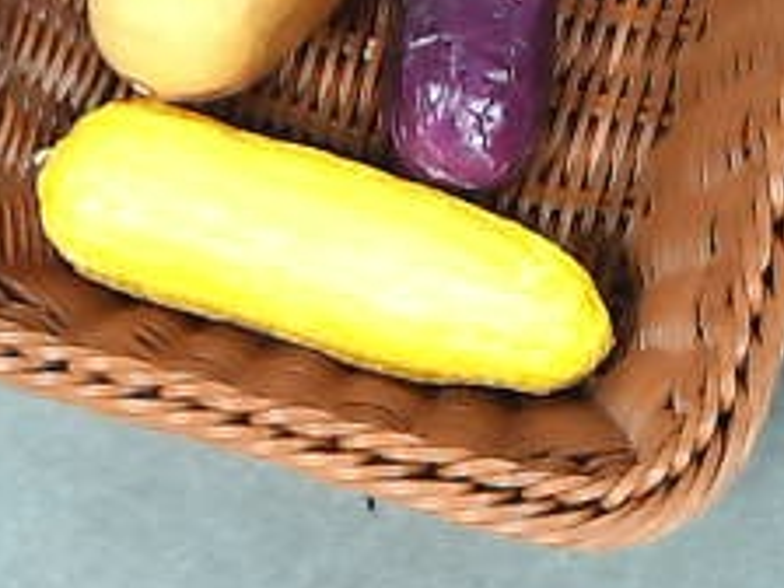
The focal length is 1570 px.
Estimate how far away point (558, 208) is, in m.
0.37
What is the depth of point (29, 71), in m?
0.37
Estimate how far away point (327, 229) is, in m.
0.34
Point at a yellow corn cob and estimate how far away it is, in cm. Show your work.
Pixel: (306, 246)
Edges: (42, 164), (610, 343)
Apparent size = √((610 − 42)² + (343 − 164)²) = 596 px
Physical size ≈ 13.0 cm
Depth = focal length × physical size ÷ apparent size = 1570 × 13.0 ÷ 596 = 34.2 cm
